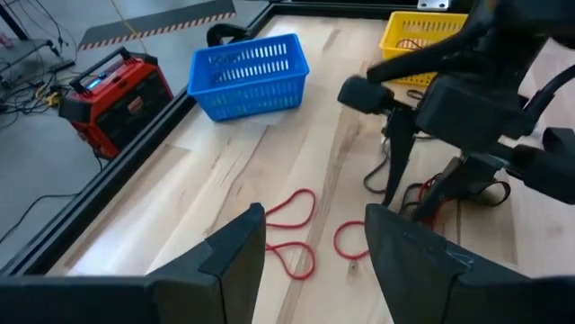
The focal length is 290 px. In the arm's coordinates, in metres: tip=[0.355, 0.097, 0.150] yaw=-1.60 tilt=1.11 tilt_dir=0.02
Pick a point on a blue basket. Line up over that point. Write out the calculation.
Blue basket: at (248, 73)
Where the gripper would land: below the image
Offset right in the image ≈ -0.089 m
Offset up in the image ≈ 0.354 m
Image right, in the arm's axes = (cos(yaw), sin(yaw)) = (cos(-1.60), sin(-1.60)) = (-0.029, -1.000)
Image up, in the arm's axes = (-sin(yaw), cos(yaw)) = (1.000, -0.029)
Move = offset right * image right + offset up * image up = -0.089 * (-0.029, -1.000) + 0.354 * (1.000, -0.029) = (0.357, 0.079) m
Target = tip + move = (0.355, 0.097) + (0.357, 0.079) = (0.712, 0.176) m
Distance to move = sqrt(0.357^2 + 0.079^2) = 0.366 m
Lined up already (within 0.02 m)? 0.366 >= 0.02, so no
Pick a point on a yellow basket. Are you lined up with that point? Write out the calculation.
Yellow basket: at (416, 30)
Where the gripper would land: below the image
Offset right in the image ≈ 0.174 m
Offset up in the image ≈ 0.393 m
Image right, in the arm's axes = (cos(yaw), sin(yaw)) = (cos(-1.60), sin(-1.60)) = (-0.029, -1.000)
Image up, in the arm's axes = (-sin(yaw), cos(yaw)) = (1.000, -0.029)
Move = offset right * image right + offset up * image up = 0.174 * (-0.029, -1.000) + 0.393 * (1.000, -0.029) = (0.388, -0.185) m
Target = tip + move = (0.355, 0.097) + (0.388, -0.185) = (0.743, -0.088) m
Distance to move = sqrt(0.388^2 + (-0.185)^2) = 0.430 m
Lined up (within 0.02 m)? 0.430 >= 0.02, so no
